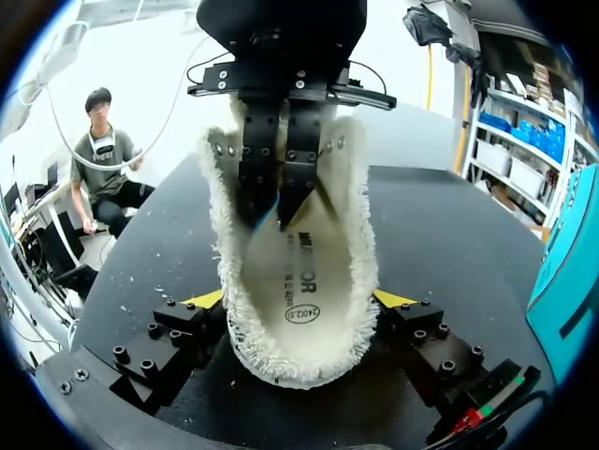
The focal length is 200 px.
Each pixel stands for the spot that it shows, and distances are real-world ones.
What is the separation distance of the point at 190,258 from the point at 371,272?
14.1cm

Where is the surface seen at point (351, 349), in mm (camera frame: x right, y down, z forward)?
(20, 50, 64)

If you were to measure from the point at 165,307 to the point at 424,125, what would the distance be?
0.484 metres

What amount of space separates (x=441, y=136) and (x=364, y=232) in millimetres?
436

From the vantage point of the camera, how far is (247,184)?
12.3 cm

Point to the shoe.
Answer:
(291, 356)

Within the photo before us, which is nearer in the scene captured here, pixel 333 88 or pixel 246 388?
pixel 246 388

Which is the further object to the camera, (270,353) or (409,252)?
(409,252)

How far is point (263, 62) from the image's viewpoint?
0.085 meters

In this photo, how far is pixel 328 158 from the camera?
12.5 centimetres

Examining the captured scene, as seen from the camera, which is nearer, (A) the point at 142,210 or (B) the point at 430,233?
(B) the point at 430,233

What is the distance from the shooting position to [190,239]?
17.0cm

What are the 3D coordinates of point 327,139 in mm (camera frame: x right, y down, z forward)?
(17, -54, 120)

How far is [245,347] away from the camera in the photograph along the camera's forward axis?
0.066m

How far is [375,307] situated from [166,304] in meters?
0.096

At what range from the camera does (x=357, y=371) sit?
0.079 m

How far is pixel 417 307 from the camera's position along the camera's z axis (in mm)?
70

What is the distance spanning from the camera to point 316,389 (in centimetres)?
7.3
